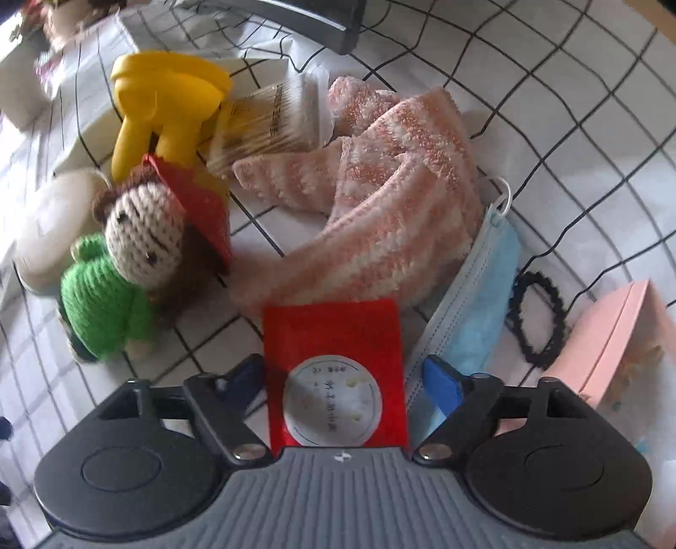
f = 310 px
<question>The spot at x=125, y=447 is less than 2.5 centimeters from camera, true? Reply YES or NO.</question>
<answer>NO</answer>
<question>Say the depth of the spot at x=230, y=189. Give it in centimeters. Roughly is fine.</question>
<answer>20 centimeters.</answer>
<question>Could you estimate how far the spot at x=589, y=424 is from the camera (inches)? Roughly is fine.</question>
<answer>Its depth is about 2 inches.</answer>
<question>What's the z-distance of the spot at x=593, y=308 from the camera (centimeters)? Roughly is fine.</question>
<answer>It's 14 centimeters away.</answer>
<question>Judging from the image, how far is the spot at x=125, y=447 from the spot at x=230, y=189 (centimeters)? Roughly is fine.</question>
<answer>It comes to 19 centimeters.</answer>
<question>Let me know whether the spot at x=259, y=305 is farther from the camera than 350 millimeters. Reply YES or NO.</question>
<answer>NO</answer>
